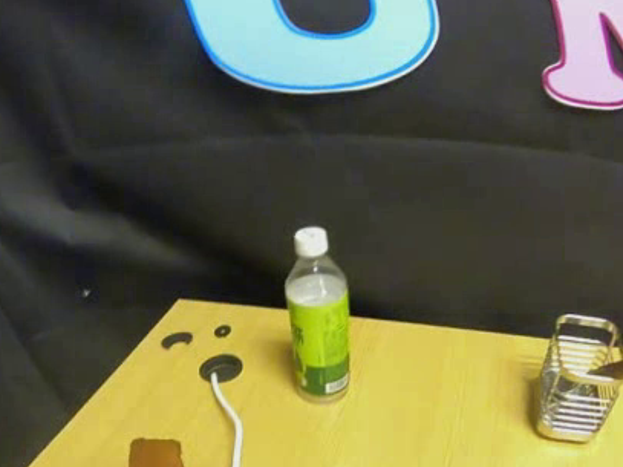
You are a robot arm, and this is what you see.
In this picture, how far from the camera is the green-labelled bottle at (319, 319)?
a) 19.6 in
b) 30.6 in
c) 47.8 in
a
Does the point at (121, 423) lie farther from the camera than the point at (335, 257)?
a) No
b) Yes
a
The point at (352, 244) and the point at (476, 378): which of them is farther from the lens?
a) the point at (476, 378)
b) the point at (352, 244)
b
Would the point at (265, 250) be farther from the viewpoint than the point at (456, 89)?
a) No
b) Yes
b
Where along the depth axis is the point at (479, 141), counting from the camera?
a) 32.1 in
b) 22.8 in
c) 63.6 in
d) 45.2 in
b
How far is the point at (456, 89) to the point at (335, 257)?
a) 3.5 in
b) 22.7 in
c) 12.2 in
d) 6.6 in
c
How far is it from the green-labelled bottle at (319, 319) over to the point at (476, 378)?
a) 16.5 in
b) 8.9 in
b
